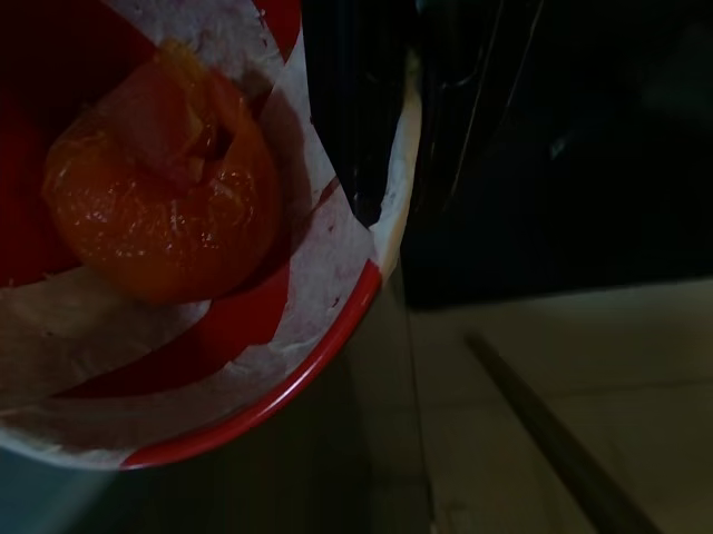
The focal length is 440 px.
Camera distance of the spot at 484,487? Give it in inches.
33.0 inches
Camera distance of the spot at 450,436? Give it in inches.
32.0 inches
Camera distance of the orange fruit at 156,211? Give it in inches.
5.7 inches
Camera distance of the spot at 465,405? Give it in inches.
31.2 inches
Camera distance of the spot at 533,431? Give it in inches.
19.2 inches
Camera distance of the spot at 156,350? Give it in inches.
7.0 inches
